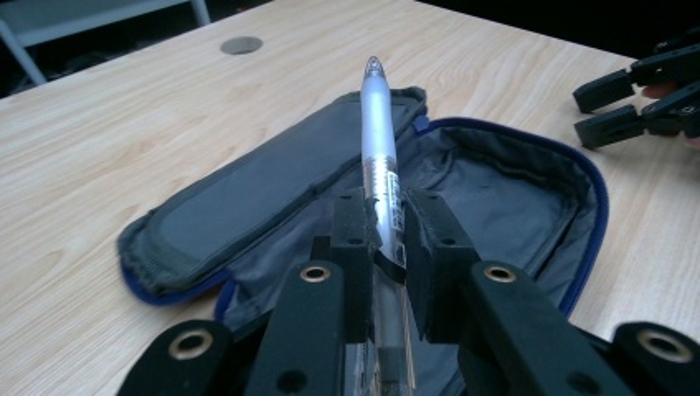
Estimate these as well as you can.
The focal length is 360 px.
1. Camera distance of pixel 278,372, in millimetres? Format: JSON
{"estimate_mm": 48}
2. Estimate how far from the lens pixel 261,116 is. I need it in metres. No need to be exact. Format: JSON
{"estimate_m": 0.32}
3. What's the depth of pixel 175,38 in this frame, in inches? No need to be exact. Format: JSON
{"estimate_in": 18}
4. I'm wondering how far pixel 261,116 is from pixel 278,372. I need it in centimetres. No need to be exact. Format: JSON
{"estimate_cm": 30}
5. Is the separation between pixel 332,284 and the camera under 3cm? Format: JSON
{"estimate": false}
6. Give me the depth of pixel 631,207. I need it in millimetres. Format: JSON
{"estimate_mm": 244}
